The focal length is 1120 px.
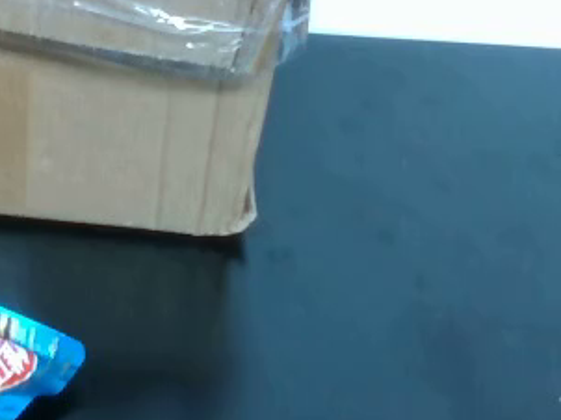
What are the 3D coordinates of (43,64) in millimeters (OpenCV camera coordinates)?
(-96, -59, 453)

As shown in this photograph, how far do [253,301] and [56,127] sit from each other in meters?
0.114

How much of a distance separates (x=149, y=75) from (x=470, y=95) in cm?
25.9

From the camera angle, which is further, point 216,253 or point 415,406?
point 216,253

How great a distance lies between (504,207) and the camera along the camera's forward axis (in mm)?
581

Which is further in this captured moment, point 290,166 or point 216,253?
point 290,166

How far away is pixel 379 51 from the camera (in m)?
0.683

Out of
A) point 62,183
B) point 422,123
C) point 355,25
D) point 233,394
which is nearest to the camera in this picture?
point 233,394

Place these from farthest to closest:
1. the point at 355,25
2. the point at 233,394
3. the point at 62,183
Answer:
the point at 355,25 > the point at 62,183 > the point at 233,394

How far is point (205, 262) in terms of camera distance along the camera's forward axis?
505 mm

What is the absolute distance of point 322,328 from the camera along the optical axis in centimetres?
48.5

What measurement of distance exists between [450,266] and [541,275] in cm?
4.3

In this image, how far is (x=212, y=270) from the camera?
50.3 centimetres

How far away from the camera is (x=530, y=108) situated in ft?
2.166

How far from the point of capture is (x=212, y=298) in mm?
488

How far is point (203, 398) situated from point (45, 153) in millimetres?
129

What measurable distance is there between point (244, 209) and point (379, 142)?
4.81 inches

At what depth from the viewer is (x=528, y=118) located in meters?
0.652

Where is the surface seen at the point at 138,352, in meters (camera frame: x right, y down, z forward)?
(-0.058, 0.058, 0.454)

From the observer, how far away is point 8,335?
42.2 cm

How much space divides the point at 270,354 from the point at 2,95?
0.506ft

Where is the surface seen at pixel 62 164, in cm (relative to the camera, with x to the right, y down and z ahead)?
(-9.5, -2.0, 48.7)
